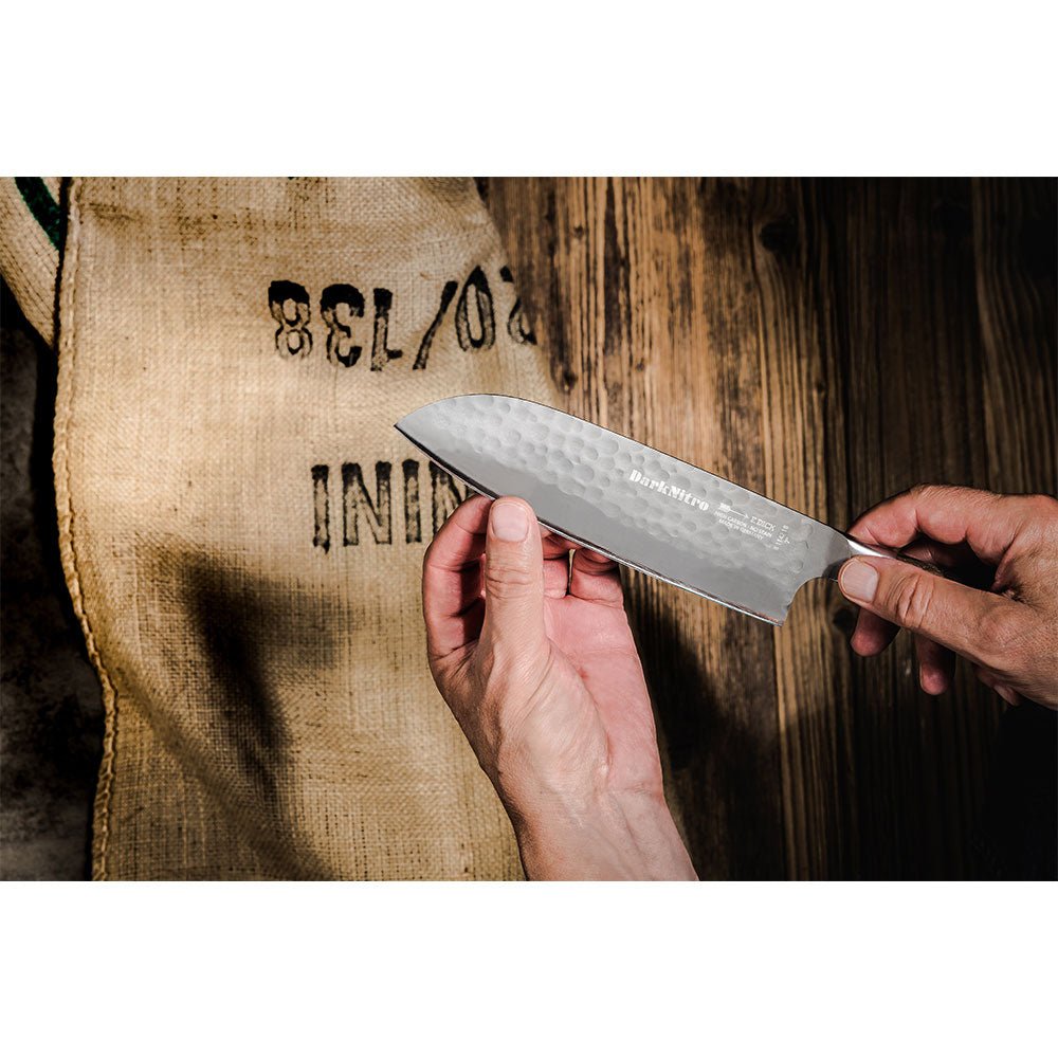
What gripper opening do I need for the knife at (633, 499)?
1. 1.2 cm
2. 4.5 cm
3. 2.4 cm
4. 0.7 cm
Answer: 2. 4.5 cm
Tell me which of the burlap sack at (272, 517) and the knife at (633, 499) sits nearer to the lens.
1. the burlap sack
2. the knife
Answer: 2. the knife
